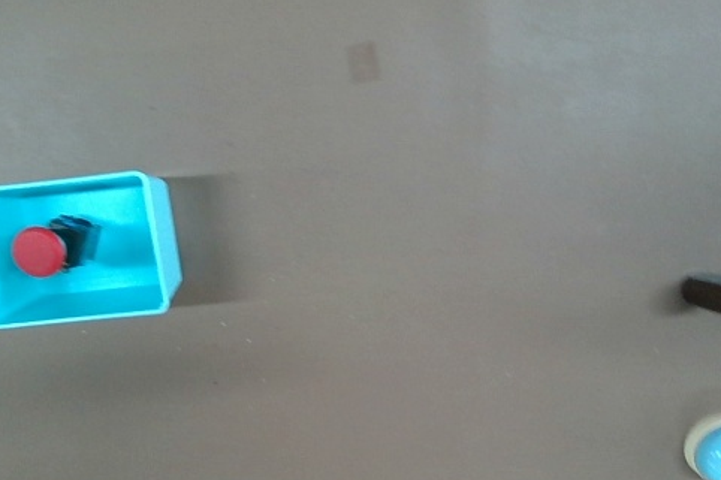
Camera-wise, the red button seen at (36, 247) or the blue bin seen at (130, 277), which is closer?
the red button
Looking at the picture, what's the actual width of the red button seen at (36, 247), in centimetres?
~3.9 centimetres
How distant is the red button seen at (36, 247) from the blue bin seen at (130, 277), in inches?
~3.8 inches
